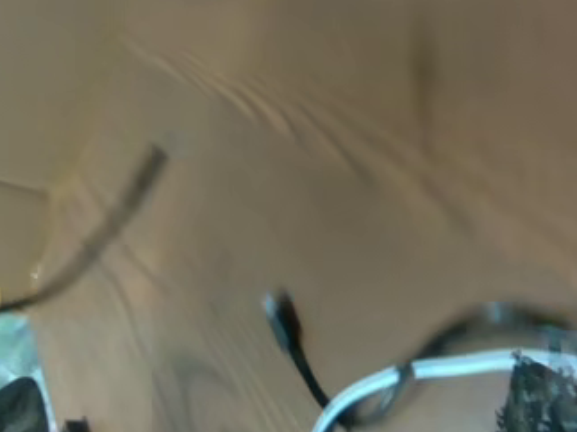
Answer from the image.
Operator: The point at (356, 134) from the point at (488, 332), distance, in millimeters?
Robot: roughly 157 millimeters
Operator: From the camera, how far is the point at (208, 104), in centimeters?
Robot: roughly 56 centimeters
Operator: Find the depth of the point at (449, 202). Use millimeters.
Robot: roughly 313 millimeters
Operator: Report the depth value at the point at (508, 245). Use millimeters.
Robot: roughly 280 millimeters
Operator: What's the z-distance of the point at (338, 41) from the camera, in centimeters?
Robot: roughly 42 centimeters
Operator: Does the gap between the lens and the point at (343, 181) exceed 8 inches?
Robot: yes
